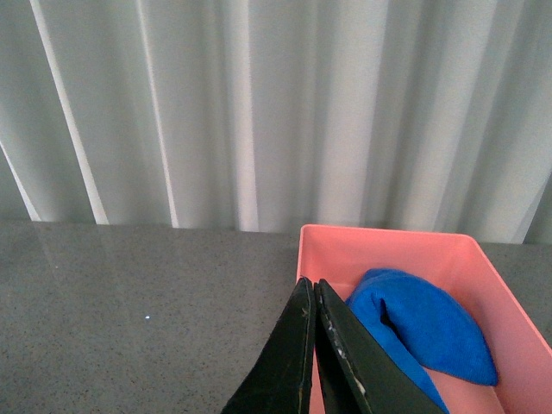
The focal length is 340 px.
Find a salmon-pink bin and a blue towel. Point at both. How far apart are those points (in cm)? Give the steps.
Salmon-pink bin: at (388, 244), depth ≈ 50.9 cm
Blue towel: at (423, 323), depth ≈ 40.1 cm
Difference across the image ≈ 8.3 cm
Depth difference = 50.9 - 40.1 = 10.8 cm
Distance = √(difference across the image² + depth difference²) = √(8.3² + 10.8²) = 13.6 cm
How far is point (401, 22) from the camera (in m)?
0.507
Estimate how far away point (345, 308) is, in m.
0.084
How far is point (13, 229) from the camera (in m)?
0.699
